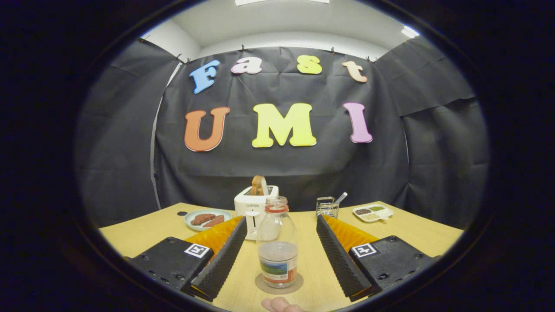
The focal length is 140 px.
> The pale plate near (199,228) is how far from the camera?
Approximately 37.1 cm
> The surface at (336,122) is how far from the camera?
Approximately 74.4 cm
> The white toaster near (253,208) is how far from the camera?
Approximately 34.4 cm
